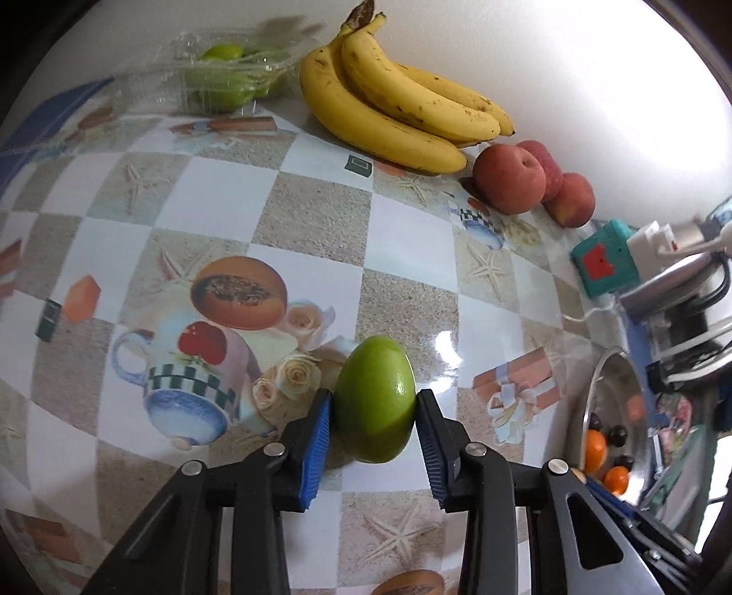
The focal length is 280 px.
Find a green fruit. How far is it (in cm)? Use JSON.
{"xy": [374, 400], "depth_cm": 10.1}
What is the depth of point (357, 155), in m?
0.196
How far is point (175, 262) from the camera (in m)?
0.124
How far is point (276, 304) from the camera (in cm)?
13.9
